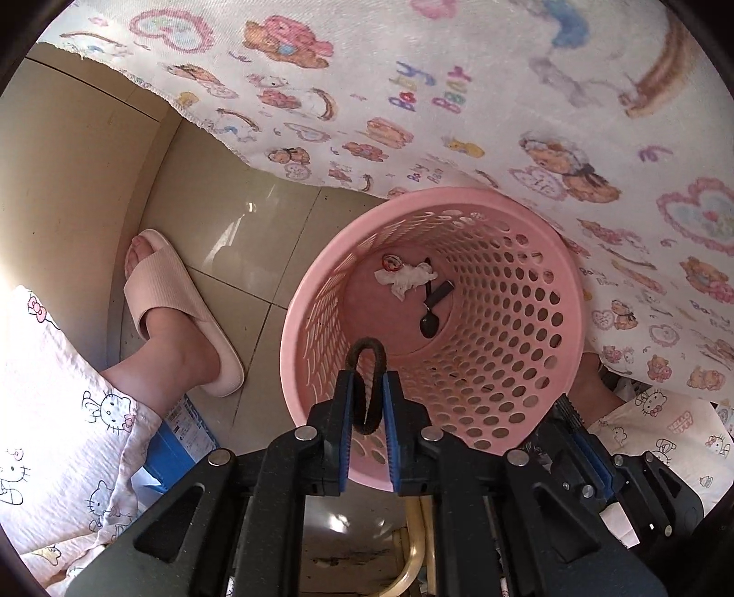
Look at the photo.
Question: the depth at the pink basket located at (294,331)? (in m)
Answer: 0.162

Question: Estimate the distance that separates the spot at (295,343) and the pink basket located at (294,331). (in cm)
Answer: 0.8

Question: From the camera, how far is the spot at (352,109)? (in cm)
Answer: 10.0

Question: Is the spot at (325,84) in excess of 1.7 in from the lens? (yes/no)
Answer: Yes

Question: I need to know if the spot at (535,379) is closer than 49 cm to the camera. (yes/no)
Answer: Yes

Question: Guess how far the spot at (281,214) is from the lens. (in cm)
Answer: 34.4

